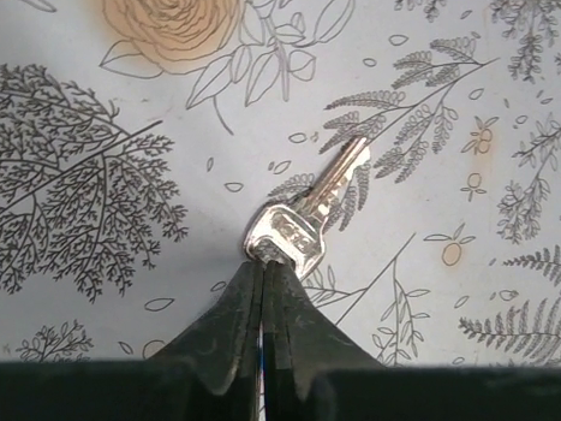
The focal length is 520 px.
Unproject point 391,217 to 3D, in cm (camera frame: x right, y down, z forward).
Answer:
(3.7, 0.2, 17.5)

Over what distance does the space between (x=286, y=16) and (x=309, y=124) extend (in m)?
0.032

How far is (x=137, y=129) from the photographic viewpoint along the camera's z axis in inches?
5.51

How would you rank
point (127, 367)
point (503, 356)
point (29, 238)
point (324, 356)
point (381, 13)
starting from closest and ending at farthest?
point (127, 367) < point (324, 356) < point (29, 238) < point (381, 13) < point (503, 356)

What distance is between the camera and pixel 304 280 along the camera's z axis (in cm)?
16.5

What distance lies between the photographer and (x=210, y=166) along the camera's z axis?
0.489 feet

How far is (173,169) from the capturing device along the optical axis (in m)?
0.145

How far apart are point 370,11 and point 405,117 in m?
0.036

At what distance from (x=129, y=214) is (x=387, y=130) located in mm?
86

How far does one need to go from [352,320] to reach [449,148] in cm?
6.9

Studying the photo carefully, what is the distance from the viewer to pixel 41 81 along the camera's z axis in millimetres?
130

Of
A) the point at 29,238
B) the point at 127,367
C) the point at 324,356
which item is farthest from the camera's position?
the point at 29,238

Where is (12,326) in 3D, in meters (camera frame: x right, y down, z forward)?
(-0.070, 0.030, 0.134)

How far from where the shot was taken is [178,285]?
150mm

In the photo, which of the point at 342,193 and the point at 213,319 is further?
the point at 342,193

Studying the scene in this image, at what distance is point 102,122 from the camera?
136 mm

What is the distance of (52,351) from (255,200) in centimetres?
7.0

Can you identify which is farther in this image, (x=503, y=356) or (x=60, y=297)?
(x=503, y=356)

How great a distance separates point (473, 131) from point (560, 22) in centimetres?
5.7

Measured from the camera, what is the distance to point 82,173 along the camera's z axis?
0.136 meters

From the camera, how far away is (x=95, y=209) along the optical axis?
0.138 metres

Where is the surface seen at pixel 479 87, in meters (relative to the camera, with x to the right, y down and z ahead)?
(0.071, -0.044, 0.183)

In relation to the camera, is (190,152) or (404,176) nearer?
(190,152)
